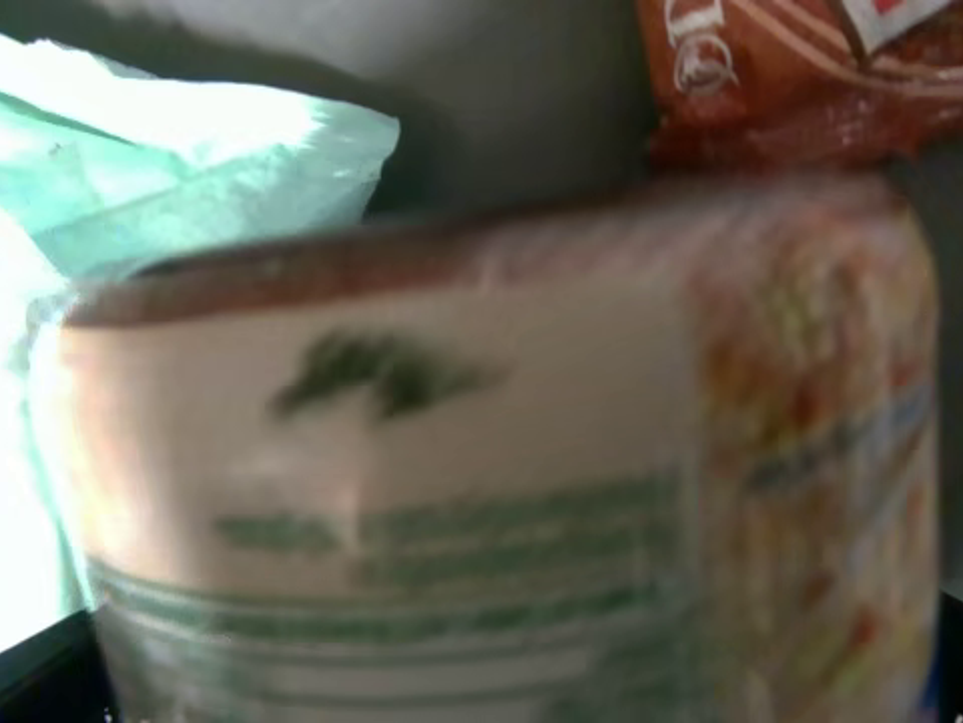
- To tow the teal packet at [73, 169] over to the red glossy snack bar wrapper at [777, 93], which way should the robot drag it, right or left?
- right
- Quick one, camera's view: which side of the teal packet at [73, 169] is farther from the gripper, right or left?
- left
- Of the two upright gridlines in a rule-of-thirds overlay, which one, left or right, is more distant from the red glossy snack bar wrapper at [777, 93]?
- left
